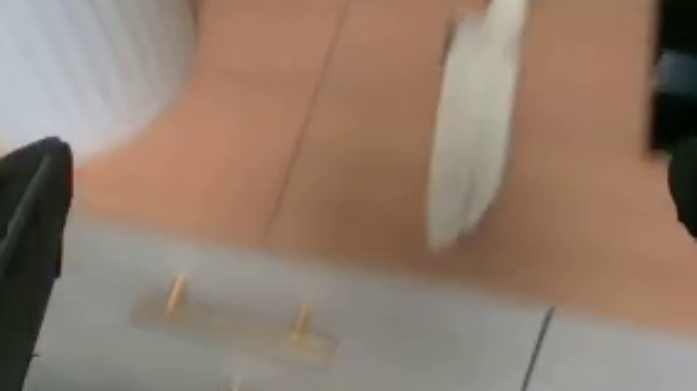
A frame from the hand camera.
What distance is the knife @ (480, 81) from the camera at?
42.8 cm.

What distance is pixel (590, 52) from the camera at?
44.6 cm.

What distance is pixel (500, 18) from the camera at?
44.8 cm.

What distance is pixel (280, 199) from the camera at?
41.9 cm.

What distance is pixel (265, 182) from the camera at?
42.5 cm.

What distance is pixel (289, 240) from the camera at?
40.9 cm.

